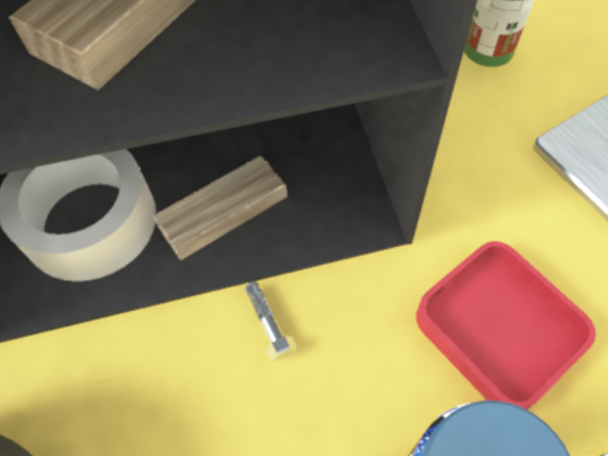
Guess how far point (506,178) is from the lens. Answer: The depth of point (506,178) is 21.0 in.
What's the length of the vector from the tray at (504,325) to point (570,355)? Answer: The direct distance between the tray at (504,325) and point (570,355) works out to 2.1 in.
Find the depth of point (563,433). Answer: Seen from the camera, point (563,433) lies at a depth of 16.8 in.
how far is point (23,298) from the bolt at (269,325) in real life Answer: From the bolt at (269,325) to point (23,298) it is 7.7 in.
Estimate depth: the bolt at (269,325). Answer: From where the picture was taken, the bolt at (269,325) is about 18.0 in away.
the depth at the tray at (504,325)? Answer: The tray at (504,325) appears at a camera distance of 18.3 in.
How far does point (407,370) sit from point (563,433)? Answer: The straight-line distance between point (563,433) and point (407,370) is 4.6 in.
